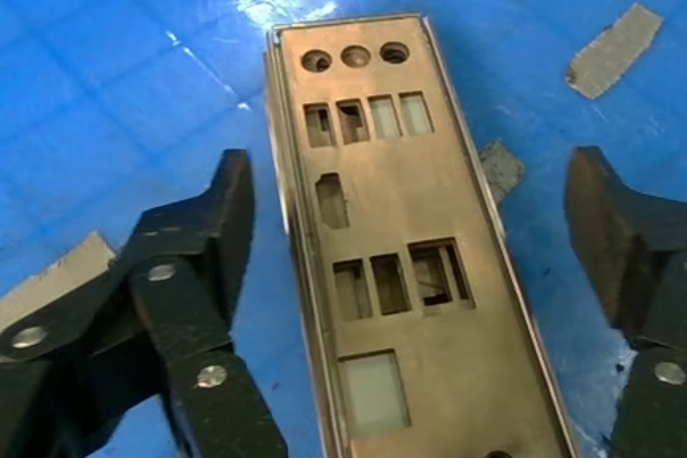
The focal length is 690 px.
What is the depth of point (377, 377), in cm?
14.1
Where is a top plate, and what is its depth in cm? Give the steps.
Pixel: (404, 247)
Edge pixels: (298, 272), (503, 236)
Span in the image = √((503 - 298)² + (272 - 236)²) = 208 px
True span ≈ 4.8 cm
Depth = focal length · true span / span in the image = 690 · 4.8 / 208 = 15.9 cm
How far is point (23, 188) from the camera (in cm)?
17.1
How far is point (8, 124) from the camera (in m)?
0.181
